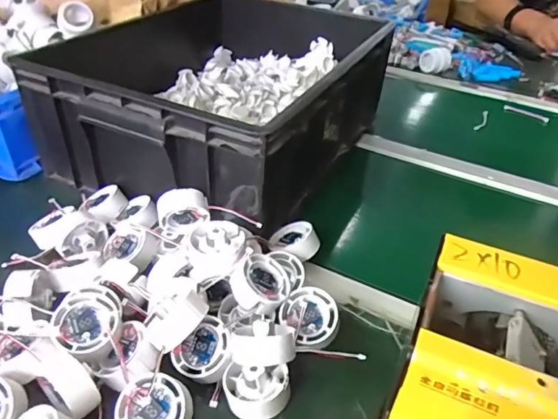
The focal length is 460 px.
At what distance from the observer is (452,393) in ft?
0.888

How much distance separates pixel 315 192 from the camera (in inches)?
25.88

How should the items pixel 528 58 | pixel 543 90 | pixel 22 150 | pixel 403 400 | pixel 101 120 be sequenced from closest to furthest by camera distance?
pixel 403 400 < pixel 101 120 < pixel 22 150 < pixel 543 90 < pixel 528 58

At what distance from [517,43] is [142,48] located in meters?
0.948

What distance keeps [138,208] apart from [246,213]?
0.136m

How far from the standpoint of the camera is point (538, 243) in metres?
1.074

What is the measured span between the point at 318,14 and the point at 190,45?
232 millimetres

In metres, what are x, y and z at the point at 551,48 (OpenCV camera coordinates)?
(0.669, -0.395, 1.149)

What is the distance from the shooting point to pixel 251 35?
0.862m

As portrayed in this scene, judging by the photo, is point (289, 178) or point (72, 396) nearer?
point (72, 396)

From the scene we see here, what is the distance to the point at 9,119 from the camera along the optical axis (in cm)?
58.0

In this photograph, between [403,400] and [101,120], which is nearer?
[403,400]

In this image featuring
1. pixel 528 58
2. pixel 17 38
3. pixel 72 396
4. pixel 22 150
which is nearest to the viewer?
pixel 72 396

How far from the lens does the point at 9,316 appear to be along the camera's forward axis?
1.345ft

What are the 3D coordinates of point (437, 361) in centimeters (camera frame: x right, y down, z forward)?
(9.2, 8.8, 27.0)

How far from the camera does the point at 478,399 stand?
26.7 cm

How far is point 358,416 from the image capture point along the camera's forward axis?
0.389 meters

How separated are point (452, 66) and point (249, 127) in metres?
0.813

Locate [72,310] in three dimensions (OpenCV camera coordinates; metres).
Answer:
(-0.179, 0.087, 0.399)

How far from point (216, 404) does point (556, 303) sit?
27.4 centimetres

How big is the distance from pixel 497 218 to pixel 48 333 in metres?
1.019

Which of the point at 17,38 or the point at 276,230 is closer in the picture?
the point at 276,230

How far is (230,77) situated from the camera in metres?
0.834
